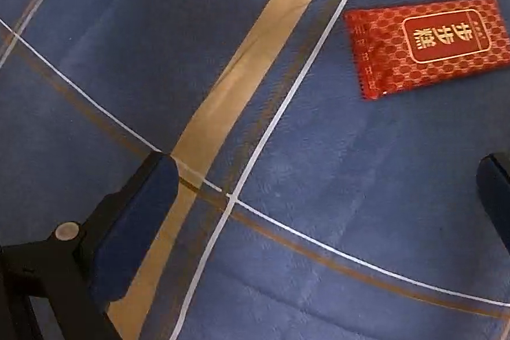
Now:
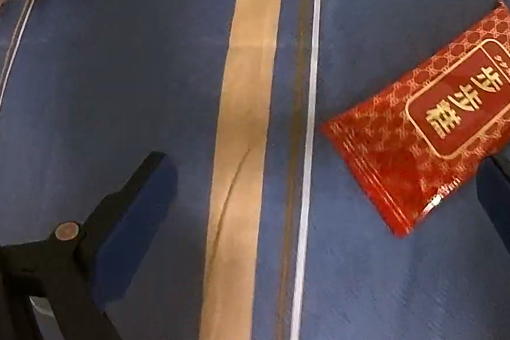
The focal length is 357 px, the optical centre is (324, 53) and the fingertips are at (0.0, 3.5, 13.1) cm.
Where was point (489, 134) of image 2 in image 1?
[451, 62]
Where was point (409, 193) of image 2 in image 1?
[384, 73]
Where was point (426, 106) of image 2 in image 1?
[417, 27]
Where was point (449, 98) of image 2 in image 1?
[433, 29]
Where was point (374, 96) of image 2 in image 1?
[386, 8]
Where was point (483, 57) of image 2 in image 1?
[465, 17]
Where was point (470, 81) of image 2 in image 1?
[451, 26]
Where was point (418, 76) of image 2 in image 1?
[419, 8]
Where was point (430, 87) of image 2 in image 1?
[423, 17]
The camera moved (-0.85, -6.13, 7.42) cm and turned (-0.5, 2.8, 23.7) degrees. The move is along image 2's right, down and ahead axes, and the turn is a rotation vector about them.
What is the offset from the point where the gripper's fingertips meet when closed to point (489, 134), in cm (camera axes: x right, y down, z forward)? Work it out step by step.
Match in image 1: (451, 62)
Lens distortion: too large to triangulate
Depth ≈ 14.0 cm
Right of the camera ≈ 7.1 cm
Down from the camera ≈ 3.5 cm
Offset = (right, down, depth) - fingertips = (7.1, 3.5, 14.0) - (0.0, 3.5, 13.1) = (7.1, 0.0, 0.9) cm
Between the fingers? no
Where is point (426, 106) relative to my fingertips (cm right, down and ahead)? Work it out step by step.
Match in image 1: (417, 27)
Lens distortion: small
Corrected for the turn = (417, 27) rotated by (0.5, -2.8, -23.7) degrees = (380, -7)
Disparity in y = -7 - 106 = -113 px
Pixels from centre = -7 - 53 = -60 px
Depth = (focal length * move down - pixels from centre * move ahead) / disparity = (357 * (-6.13) - (-60) * 7.42) / (-113) = (-2188.41 - (-445.2)) / (-113) = -1743.21 / (-113) = 15.4 cm
Right of the camera ≈ 4.6 cm
Down from the camera ≈ 2.3 cm
Offset = (right, down, depth) - fingertips = (4.6, 2.3, 15.4) - (0.0, 3.5, 13.1) = (4.6, -1.2, 2.3) cm
Between the fingers? no
